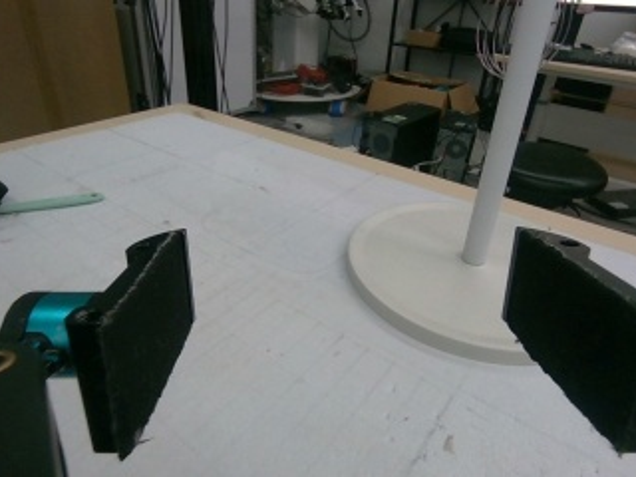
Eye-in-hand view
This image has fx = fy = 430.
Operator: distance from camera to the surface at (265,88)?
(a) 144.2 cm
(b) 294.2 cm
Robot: b
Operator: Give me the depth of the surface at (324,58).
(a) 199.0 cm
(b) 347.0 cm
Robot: b
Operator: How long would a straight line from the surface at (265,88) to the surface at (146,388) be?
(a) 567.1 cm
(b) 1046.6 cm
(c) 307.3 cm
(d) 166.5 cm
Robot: c
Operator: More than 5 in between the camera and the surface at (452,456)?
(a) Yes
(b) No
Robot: a
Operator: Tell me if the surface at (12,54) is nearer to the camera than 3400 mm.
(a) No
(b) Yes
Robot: b
